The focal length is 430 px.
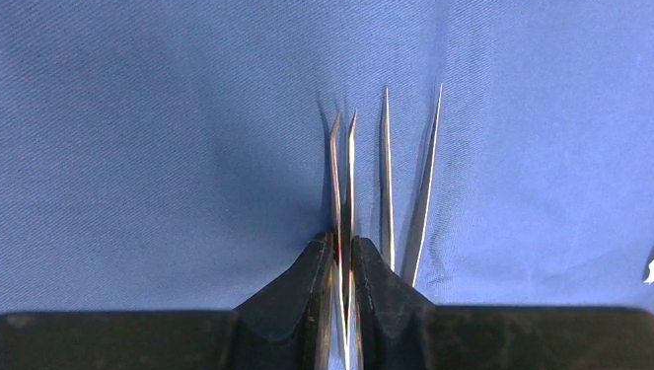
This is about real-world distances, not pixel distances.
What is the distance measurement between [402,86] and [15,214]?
108 millimetres

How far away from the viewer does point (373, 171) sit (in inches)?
5.44

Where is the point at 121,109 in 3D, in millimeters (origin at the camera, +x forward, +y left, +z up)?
(105, 49, 18)

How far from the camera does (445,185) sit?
15.2cm

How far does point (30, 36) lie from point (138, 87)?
0.022 meters

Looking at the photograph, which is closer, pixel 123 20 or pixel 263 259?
pixel 123 20

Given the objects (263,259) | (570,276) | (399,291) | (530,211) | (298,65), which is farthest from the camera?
(570,276)

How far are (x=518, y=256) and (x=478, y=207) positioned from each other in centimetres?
4.4

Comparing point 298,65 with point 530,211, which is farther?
point 530,211

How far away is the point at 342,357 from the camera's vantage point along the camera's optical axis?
6.98 inches

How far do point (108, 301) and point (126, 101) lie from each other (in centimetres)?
6.3

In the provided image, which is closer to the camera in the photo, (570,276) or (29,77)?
(29,77)

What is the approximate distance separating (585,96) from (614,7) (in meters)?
0.031

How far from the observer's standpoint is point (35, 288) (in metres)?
0.120

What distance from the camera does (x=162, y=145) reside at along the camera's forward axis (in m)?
0.112

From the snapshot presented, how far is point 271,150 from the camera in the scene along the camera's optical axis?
0.123 meters

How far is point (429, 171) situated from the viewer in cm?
14.4

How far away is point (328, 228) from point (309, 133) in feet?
0.118

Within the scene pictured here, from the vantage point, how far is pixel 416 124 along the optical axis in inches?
5.31

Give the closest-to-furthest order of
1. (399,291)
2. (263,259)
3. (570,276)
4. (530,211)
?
1. (399,291)
2. (263,259)
3. (530,211)
4. (570,276)

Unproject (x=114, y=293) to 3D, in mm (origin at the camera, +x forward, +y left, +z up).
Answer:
(129, 63, -32)

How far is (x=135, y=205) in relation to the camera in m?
0.117

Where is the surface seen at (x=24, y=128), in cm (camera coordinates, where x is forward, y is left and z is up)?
(10.0, 6.9, 1.3)
